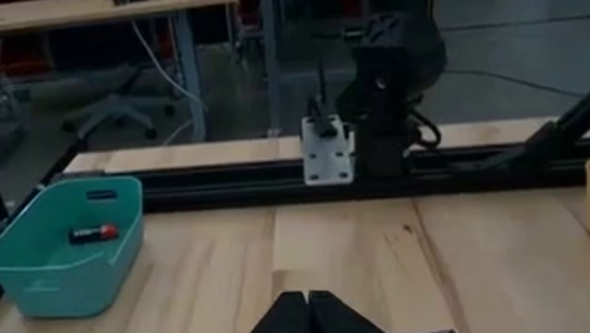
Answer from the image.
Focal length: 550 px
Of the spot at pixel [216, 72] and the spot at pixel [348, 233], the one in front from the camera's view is the spot at pixel [348, 233].
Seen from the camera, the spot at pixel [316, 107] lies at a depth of 72.3 cm.
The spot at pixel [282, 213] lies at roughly 56.7 cm from the camera.
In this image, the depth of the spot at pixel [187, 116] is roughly 323.5 cm.
